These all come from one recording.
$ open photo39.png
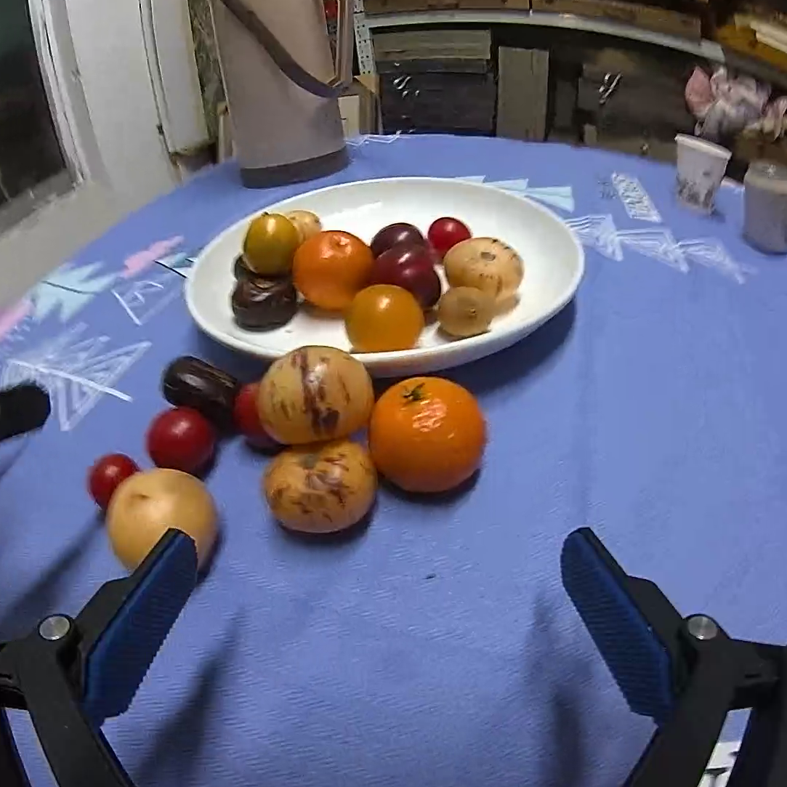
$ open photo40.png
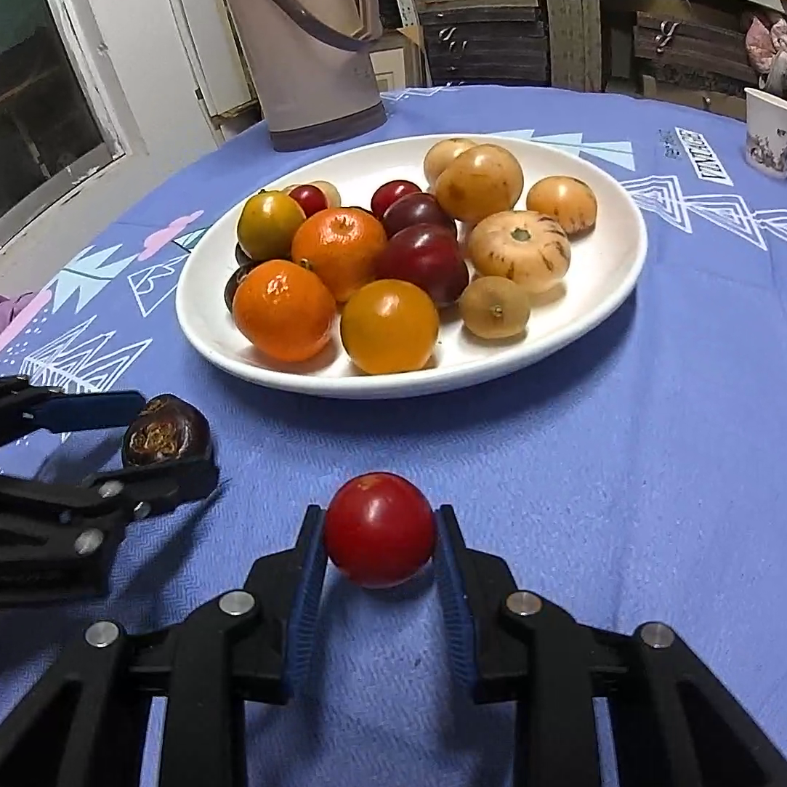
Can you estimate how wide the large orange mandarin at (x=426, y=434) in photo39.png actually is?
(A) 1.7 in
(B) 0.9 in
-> A
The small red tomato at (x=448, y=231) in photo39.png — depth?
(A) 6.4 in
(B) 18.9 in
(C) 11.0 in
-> C
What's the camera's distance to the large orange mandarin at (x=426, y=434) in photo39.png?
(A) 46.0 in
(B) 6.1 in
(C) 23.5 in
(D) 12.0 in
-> B
